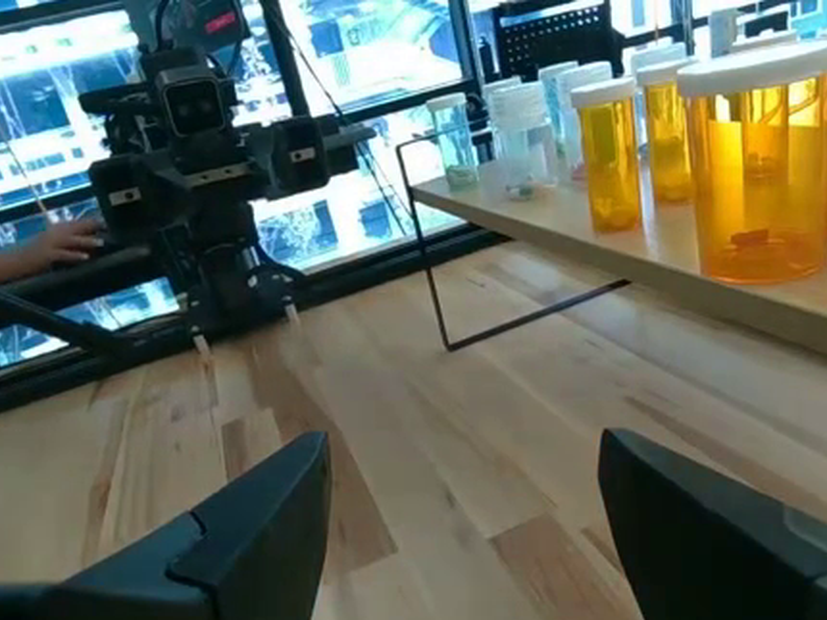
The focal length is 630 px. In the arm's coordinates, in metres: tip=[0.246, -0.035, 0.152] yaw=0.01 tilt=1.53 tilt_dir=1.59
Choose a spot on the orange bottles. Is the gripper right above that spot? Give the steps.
Orange bottles: pixel (751, 162)
Where the gripper would land: below the picture
Error right in the picture ≈ 0.095 m
Error up in the picture ≈ 0.097 m
Picture right, in the arm's axes = (cos(yaw), sin(yaw)) = (cos(0.01), sin(0.01)) = (1.000, 0.010)
Picture up, in the arm's axes = (-sin(yaw), cos(yaw)) = (-0.010, 1.000)
Move = error right * picture right + error up * picture up = 0.095 * (1.000, 0.010) + 0.097 * (-0.010, 1.000) = (0.094, 0.098) m
Goal = tip + move = (0.246, -0.035) + (0.094, 0.098) = (0.340, 0.063) m
Distance to move = sqrt(0.094^2 + 0.098^2) = 0.136 m
Lined up (within 0.02 m)? 0.136 >= 0.02, so no
